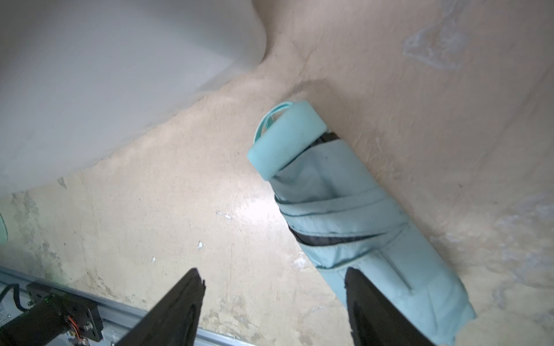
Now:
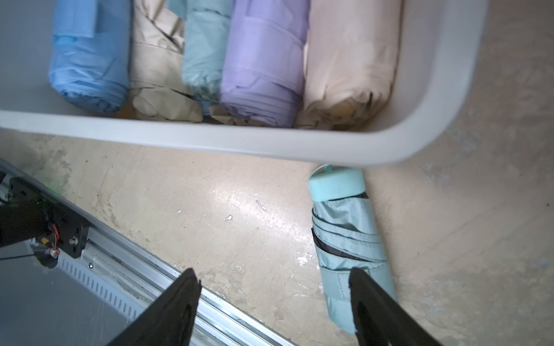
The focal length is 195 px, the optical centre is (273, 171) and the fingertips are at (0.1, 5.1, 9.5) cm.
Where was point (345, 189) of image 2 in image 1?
[292, 143]
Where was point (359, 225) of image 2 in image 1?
[336, 186]
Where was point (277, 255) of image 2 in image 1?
[269, 268]
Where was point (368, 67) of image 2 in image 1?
out of view
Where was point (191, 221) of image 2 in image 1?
[169, 265]
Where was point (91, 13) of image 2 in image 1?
out of view
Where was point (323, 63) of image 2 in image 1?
out of view
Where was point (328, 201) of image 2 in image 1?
[281, 172]
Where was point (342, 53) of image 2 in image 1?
out of view
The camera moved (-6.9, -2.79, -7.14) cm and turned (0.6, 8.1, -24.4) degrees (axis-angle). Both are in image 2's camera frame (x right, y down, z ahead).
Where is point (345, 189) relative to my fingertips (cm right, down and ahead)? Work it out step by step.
In image 1: (292, 143)
Lens distortion: small
Without the rotation = (292, 143) rotated by (-0.6, -8.1, 24.4) degrees = (275, 150)
Shift in x = 275 - 345 = -70 px
Pixels from centre = 275 - 273 = 2 px
Depth = (focal length * move right - pixels from centre * move ahead) / shift = (195 * (-6.9) - 2 * (-7.14)) / (-70) = (-1345.5 - (-14.28)) / (-70) = -1331.22 / (-70) = 19.0 cm
Right of the camera ~ 7.0 cm
Down from the camera ~ 1.6 cm
Offset = (right, down, depth) - fingertips = (7.0, 1.6, 19.0) - (0.1, 5.1, 9.5) = (6.9, -3.5, 9.5) cm
Would closing now pinch that exact spot? no
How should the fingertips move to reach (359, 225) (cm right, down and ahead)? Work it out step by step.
In image 1: (336, 186)
Lens distortion: small
Without the rotation = (336, 186) rotated by (-0.6, -8.1, 24.4) degrees = (296, 206)
Shift in x = 296 - 359 = -63 px
Pixels from centre = 296 - 273 = 23 px
Depth = (focal length * move right - pixels from centre * move ahead) / shift = (195 * (-6.9) - 23 * (-7.14)) / (-63) = (-1345.5 - (-164.22)) / (-63) = -1181.28 / (-63) = 18.8 cm
Right of the camera ~ 8.3 cm
Down from the camera ~ 4.8 cm
Offset = (right, down, depth) - fingertips = (8.3, 4.8, 18.8) - (0.1, 5.1, 9.5) = (8.2, -0.3, 9.3) cm
Would closing now pinch that exact spot? no
